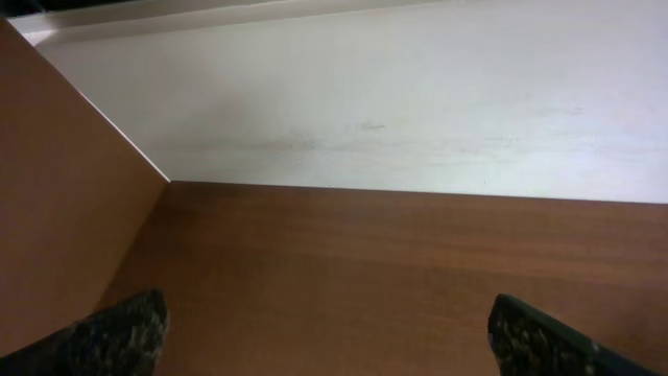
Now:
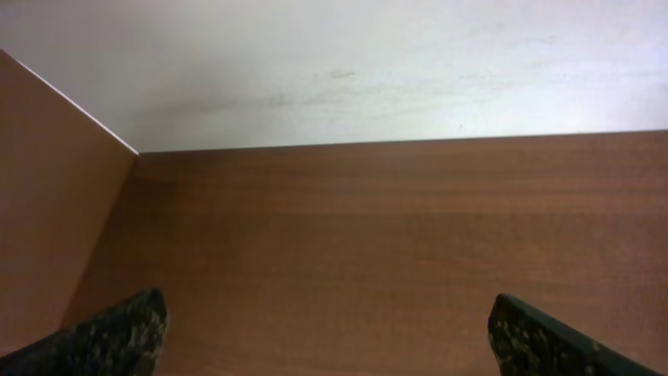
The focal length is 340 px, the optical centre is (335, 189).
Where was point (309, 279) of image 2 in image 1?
[322, 323]
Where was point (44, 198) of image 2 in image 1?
[79, 217]
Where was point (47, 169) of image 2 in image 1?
[86, 190]
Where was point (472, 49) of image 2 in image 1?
[499, 114]
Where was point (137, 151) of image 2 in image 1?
[169, 179]
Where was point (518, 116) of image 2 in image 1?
[542, 179]
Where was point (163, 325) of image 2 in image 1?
on the gripper
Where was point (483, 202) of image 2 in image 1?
[504, 261]
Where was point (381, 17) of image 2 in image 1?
[414, 79]
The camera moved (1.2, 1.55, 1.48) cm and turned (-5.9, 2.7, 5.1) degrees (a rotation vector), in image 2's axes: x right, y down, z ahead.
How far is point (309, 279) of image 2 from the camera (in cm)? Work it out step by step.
Match in image 1: (322, 323)
Lens distortion: small
Without the rotation = (322, 323) rotated by (5.9, -2.7, -5.1) degrees = (317, 286)
Parallax in x = 317 - 309 = 8 px, too small to triangulate
Depth ~ 55.1 cm
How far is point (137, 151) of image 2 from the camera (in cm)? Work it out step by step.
Match in image 1: (169, 179)
Lens distortion: small
Without the rotation = (169, 179) rotated by (5.9, -2.7, -5.1) degrees = (146, 159)
Parallax in x = 146 - 137 = 9 px, too small to triangulate
Depth ~ 79.1 cm
